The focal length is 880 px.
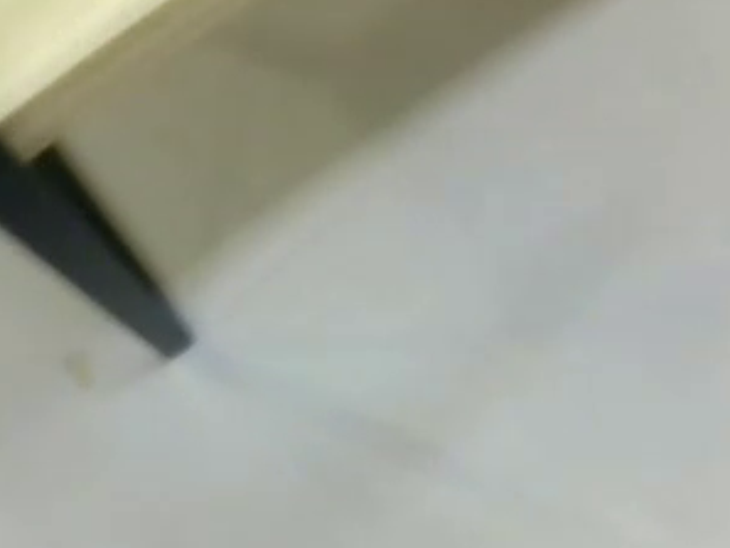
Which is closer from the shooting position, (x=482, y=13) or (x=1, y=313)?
(x=1, y=313)

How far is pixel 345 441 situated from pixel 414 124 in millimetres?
111

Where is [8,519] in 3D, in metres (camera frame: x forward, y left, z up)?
(0.264, 0.116, -0.079)

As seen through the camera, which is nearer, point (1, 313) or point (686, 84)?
point (1, 313)

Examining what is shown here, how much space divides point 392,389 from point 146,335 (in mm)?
80

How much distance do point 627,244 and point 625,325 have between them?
2.8cm

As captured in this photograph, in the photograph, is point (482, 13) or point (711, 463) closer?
point (711, 463)

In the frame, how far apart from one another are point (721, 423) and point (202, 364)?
6.84 inches

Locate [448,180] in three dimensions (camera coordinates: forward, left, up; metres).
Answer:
(0.299, -0.029, 0.032)

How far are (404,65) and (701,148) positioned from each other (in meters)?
0.11

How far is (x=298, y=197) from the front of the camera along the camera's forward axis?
0.30m

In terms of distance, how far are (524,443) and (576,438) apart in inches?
0.68

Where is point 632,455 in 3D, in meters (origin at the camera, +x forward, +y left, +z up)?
(0.277, -0.088, -0.056)

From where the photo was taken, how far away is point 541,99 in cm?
30.8

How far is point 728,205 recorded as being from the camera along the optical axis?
0.986 ft

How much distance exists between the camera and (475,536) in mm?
269

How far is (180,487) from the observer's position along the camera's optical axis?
269 millimetres

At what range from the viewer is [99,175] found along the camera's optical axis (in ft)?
0.97

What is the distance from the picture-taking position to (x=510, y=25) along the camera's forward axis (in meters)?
0.32

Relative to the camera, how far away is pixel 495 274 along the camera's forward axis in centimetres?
29.1

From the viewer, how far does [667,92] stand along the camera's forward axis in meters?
0.31
